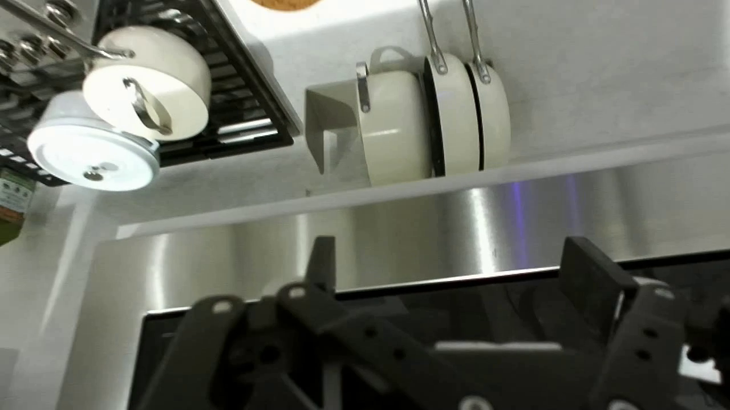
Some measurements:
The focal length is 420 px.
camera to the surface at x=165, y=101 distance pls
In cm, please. Around 75.6 centimeters.
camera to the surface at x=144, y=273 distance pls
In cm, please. Around 38.8 centimeters.
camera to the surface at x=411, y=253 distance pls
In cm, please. Around 33.7 centimeters.
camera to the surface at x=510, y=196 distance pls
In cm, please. Around 33.5 centimeters.
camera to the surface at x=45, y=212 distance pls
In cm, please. Around 133.0 centimeters.
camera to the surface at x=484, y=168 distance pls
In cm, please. Around 82.3 centimeters.
